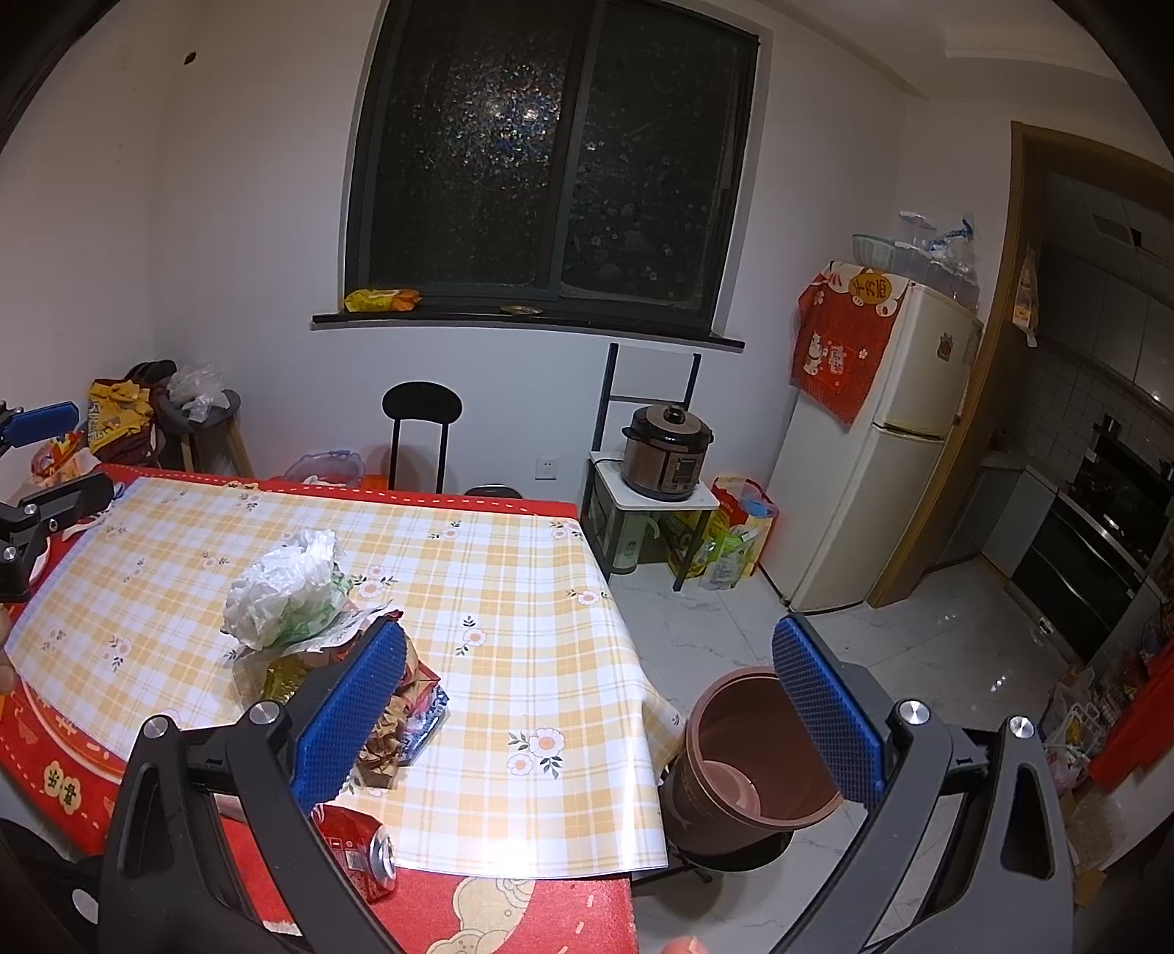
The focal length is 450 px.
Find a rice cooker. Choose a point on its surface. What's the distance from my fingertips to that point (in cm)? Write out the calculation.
Where the fingertips would meet: at (588, 612), depth: about 12.9 cm
Rice cooker: at (670, 439), depth: about 137.5 cm
Ahead = object depth - fingertip depth = 137.5 - 12.9 = 124.6 cm
Right of the fingertips: about 26.3 cm
Down from the fingertips: about -18.8 cm
Total distance = sqrt(ahead^2 + right^2 + down^2) = sqrt(124.6^2 + 26.3^2 + (-18.8)^2) = 128.7 cm
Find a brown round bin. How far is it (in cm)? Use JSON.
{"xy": [752, 776], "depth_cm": 64.8}
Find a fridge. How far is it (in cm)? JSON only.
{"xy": [845, 488], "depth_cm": 141.2}
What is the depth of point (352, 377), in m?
1.381
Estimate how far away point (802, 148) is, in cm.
123.3
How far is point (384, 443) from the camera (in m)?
1.541
